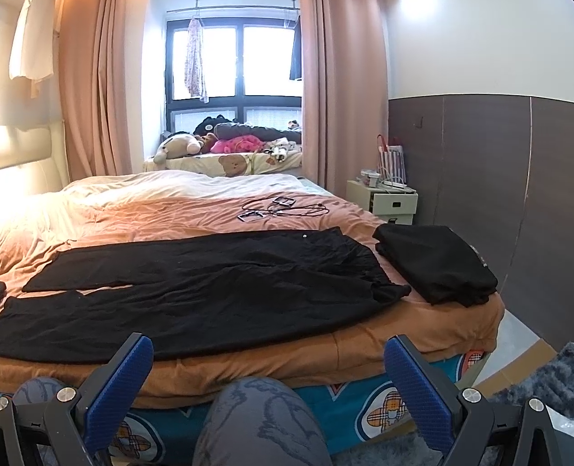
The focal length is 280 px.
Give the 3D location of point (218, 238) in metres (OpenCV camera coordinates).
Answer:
(-0.200, 0.014, 0.827)

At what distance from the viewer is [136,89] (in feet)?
5.239

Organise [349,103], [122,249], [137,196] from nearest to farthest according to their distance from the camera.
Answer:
[122,249], [137,196], [349,103]

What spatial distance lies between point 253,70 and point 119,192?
70.28 inches

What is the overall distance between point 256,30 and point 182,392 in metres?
2.883

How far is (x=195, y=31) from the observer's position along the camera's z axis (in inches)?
71.66

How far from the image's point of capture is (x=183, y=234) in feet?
2.795

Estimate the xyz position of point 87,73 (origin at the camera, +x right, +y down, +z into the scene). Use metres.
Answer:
(-1.280, -1.105, 1.367)

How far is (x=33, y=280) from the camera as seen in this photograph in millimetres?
541

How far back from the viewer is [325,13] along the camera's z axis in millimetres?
1472

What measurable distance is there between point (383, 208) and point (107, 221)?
4.881 ft

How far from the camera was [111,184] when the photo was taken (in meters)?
1.409

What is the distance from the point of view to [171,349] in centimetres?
36.1

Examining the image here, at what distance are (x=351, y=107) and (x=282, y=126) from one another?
1079mm

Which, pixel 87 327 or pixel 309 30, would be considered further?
pixel 309 30

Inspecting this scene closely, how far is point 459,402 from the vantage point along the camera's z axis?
6.6 cm

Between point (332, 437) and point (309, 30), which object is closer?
point (332, 437)

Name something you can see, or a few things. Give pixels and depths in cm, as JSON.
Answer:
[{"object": "white nightstand", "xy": [383, 200], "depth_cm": 168.4}]
